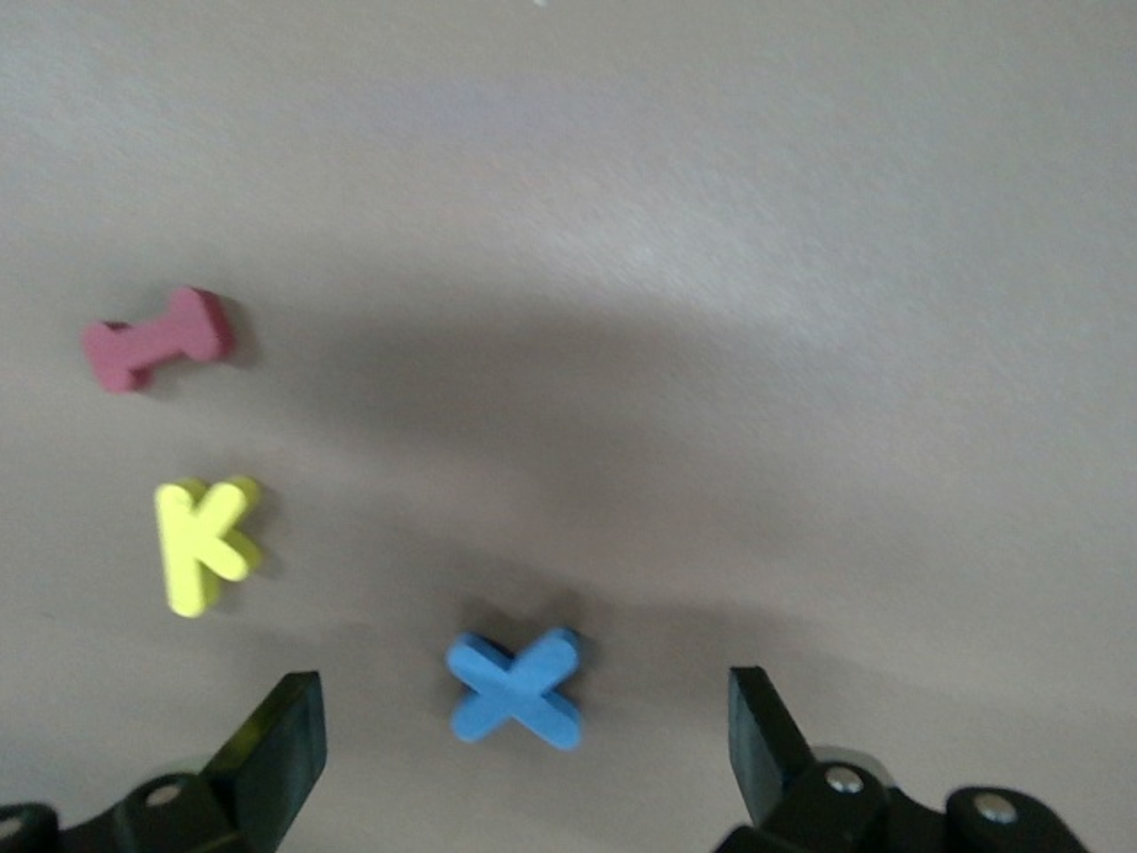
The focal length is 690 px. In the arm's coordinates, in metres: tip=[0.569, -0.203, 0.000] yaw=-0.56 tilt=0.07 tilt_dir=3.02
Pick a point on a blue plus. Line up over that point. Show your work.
Blue plus: at (507, 685)
Going straight down, the gripper lands at: (526, 679)
Offset right in the image ≈ -0.005 m
Offset up in the image ≈ -0.002 m
Image right, in the arm's axes = (cos(yaw), sin(yaw)) = (cos(-0.56), sin(-0.56)) = (0.847, -0.531)
Image up, in the arm's axes = (-sin(yaw), cos(yaw)) = (0.531, 0.847)
Move = offset right · image right + offset up · image up = -0.005 · (0.847, -0.531) + (-0.002) · (0.531, 0.847) = (-0.005, 0.001) m
Goal = tip + move = (0.569, -0.203) + (-0.005, 0.001) = (0.564, -0.202) m
Distance to move = √((-0.005)² + 0.001²) = 0.005 m
Already lined up (within 0.02 m)? 0.005 < 0.02, so yes
